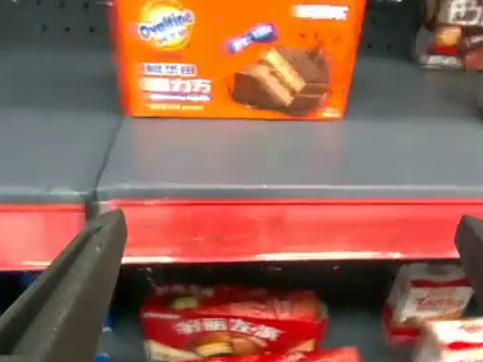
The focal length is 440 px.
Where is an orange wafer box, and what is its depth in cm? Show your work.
Position in the image: (238, 56)
Edge pixels: (118, 60), (354, 60)
Apparent size = 354 − 118 = 236 px
True size ≈ 18.2 cm
Distance from the camera = focal length × true size / apparent size = 440 × 18.2 / 236 = 33.9 cm
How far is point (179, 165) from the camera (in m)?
0.30
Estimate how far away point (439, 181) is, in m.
0.31
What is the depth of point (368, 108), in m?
0.41
